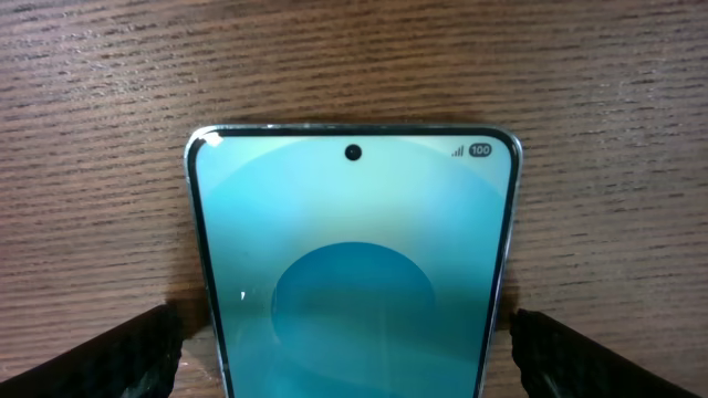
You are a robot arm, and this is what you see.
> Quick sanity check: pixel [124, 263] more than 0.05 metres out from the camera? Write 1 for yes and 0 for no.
1
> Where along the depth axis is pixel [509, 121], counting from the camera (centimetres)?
around 8.4 centimetres
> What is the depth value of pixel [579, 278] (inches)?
around 4.0 inches
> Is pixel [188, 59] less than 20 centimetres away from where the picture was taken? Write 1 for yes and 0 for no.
1
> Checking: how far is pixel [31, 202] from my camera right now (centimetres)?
around 8.8 centimetres
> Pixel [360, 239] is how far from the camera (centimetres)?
around 8.6 centimetres
